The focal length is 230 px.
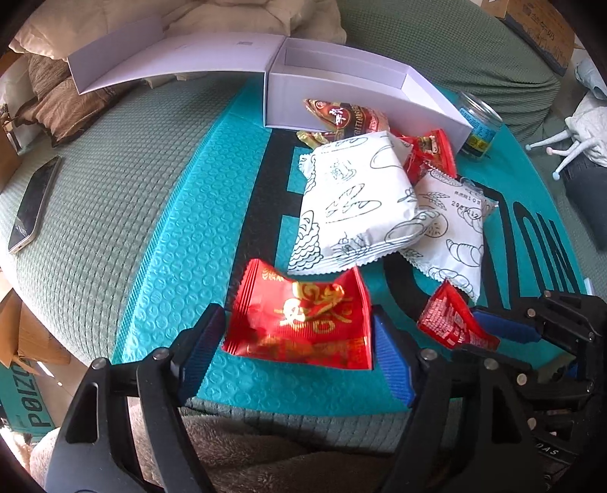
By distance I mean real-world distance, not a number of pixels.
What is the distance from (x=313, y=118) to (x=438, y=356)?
0.674ft

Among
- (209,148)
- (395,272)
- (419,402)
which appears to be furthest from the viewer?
(209,148)

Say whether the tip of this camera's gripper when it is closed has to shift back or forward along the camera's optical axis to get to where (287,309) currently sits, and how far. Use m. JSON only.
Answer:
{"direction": "back", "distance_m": 0.027}

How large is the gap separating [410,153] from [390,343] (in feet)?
0.43

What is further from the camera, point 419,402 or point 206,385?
point 206,385

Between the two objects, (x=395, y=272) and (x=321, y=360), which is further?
(x=395, y=272)

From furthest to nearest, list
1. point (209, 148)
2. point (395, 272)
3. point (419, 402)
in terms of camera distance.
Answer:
1. point (209, 148)
2. point (395, 272)
3. point (419, 402)

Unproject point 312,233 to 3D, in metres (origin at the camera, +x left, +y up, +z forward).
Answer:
(-0.009, 0.006, 0.125)

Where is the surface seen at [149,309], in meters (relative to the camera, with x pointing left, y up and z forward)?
(0.086, -0.038, 0.113)

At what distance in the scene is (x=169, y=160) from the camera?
178 millimetres

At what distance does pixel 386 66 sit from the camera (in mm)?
292

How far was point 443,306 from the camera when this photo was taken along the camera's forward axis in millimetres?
112

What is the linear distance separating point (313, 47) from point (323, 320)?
394 millimetres

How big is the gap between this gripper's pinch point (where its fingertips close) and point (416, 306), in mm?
78

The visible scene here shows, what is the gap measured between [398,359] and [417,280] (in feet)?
0.28

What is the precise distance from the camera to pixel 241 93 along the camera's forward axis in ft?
0.80

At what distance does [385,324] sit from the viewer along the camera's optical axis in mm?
92

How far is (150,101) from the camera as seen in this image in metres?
0.24

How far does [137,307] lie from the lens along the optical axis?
0.369 feet

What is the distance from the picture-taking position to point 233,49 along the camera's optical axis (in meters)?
0.19

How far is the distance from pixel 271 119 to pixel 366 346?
0.662 feet

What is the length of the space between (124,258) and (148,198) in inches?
2.09

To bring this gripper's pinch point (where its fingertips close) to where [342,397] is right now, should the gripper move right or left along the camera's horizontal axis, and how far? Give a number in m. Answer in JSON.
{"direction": "right", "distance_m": 0.024}

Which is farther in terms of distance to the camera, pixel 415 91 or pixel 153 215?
pixel 415 91

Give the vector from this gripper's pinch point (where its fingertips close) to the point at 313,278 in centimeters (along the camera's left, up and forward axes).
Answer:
(-1.0, 1.5, 0.2)

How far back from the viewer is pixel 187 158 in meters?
0.18

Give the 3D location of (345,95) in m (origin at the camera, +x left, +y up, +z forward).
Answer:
(-0.043, 0.129, 0.170)
